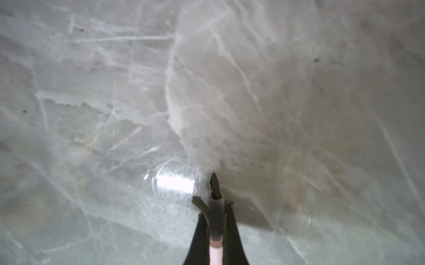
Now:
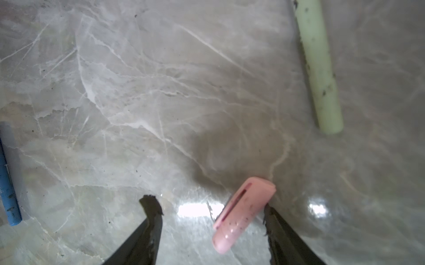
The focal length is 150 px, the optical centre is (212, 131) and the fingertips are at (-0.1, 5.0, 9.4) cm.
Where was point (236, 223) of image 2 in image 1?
out of view
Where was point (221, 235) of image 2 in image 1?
out of view
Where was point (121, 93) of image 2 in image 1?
[235, 146]
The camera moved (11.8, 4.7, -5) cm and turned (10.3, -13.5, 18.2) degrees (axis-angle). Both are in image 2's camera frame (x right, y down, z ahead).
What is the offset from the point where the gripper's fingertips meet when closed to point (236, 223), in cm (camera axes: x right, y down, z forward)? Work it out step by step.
Same point in image 1: out of view, so can't triangulate
Estimated depth ~ 10.0 cm
Right of the camera ~ 1.6 cm
Down from the camera ~ 5.7 cm
From the fingertips = (right, down, depth) - fingertips = (1.6, 5.7, 10.0) - (-0.1, 5.0, 9.4) = (1.7, 0.7, 0.6) cm
If I closed now, would that point be between the fingertips? yes
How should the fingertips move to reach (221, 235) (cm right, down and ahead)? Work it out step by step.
Same point in image 1: out of view, so can't triangulate
Estimated depth ~ 10.5 cm
Right of the camera ~ 0.6 cm
Down from the camera ~ 6.8 cm
From the fingertips = (right, down, depth) - fingertips = (0.6, 6.8, 10.5) - (-0.1, 5.0, 9.4) = (0.7, 1.8, 1.1) cm
If I closed now, would that point be between the fingertips? no
